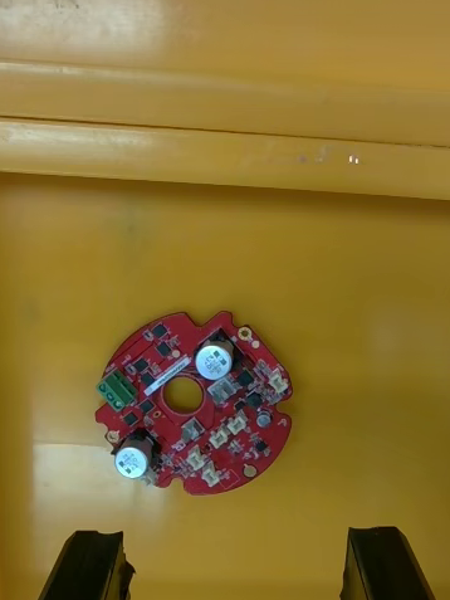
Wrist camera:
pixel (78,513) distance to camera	10.6 inches
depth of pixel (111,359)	9.3 inches
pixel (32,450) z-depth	10.1 inches
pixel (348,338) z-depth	9.2 inches
